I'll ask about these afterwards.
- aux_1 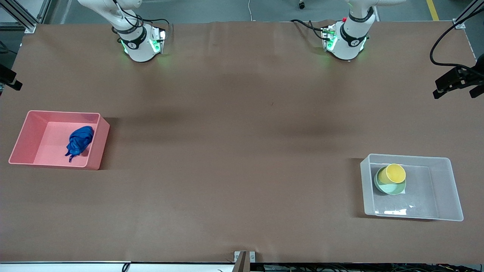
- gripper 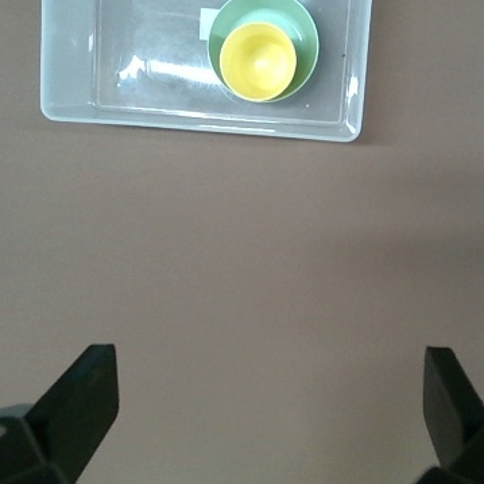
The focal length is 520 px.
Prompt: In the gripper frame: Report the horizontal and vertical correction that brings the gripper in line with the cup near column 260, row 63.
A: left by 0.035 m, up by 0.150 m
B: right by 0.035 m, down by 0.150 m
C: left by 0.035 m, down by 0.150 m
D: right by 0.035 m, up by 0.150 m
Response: A: left by 0.035 m, up by 0.150 m

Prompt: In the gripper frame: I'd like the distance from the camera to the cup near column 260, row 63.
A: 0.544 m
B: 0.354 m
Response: A: 0.544 m

